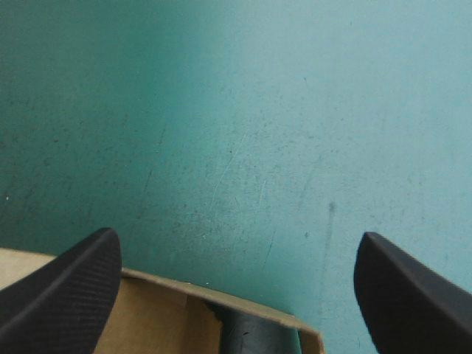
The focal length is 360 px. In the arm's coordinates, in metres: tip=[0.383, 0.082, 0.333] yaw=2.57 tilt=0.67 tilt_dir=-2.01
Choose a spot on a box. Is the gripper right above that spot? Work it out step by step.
Box: at (161, 315)
Where the gripper would land: (260, 267)
Error right in the image ≈ -0.093 m
Error up in the image ≈ -0.044 m
Image right, in the arm's axes = (cos(yaw), sin(yaw)) = (cos(2.57), sin(2.57)) = (-0.841, 0.541)
Image up, in the arm's axes = (-sin(yaw), cos(yaw)) = (-0.541, -0.841)
Move = error right * image right + error up * image up = -0.093 * (-0.841, 0.541) + (-0.044) * (-0.541, -0.841) = (0.102, -0.013) m
New position = tip + move = (0.383, 0.082) + (0.102, -0.013) = (0.485, 0.069) m
Distance to move = sqrt(0.102^2 + (-0.013)^2) = 0.103 m
Lined up (within 0.02 m)? 0.103 >= 0.02, so no
